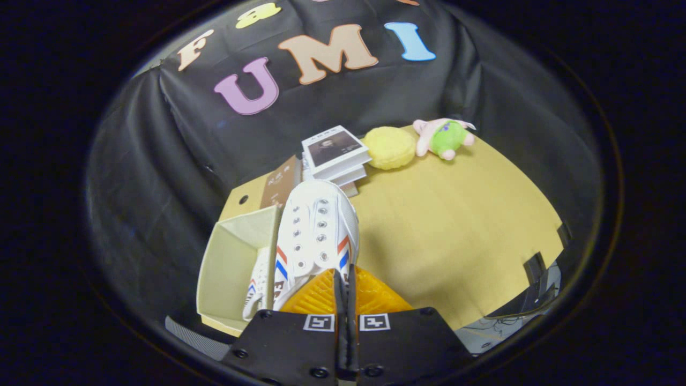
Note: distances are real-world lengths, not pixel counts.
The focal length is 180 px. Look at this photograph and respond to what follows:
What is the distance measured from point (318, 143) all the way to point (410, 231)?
436 mm

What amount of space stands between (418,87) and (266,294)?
973mm

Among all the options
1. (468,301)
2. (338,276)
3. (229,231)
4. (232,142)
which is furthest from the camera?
(232,142)

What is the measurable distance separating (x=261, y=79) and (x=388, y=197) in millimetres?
809

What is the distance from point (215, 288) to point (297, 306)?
336 millimetres

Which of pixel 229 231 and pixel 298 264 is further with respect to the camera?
pixel 229 231

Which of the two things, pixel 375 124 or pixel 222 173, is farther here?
pixel 222 173

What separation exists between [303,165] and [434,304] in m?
0.632

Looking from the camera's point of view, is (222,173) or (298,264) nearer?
(298,264)

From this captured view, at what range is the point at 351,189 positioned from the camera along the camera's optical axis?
48.4cm

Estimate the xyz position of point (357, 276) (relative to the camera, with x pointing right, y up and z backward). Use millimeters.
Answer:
(8, -66, -121)

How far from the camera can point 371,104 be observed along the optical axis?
0.695 m

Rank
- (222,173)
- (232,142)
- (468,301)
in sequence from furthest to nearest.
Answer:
(222,173), (232,142), (468,301)

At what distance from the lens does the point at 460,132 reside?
0.401m

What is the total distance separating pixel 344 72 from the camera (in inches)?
22.53

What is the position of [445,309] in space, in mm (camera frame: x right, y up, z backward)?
(189, -242, -234)

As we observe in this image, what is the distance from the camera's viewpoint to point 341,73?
57.3 cm

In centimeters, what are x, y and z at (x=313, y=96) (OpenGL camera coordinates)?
(-15.3, 53.3, -65.6)

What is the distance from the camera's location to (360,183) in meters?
0.521

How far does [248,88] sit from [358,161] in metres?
0.702

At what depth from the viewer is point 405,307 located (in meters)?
0.078

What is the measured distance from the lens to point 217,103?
0.576 m

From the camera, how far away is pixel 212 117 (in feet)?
2.036
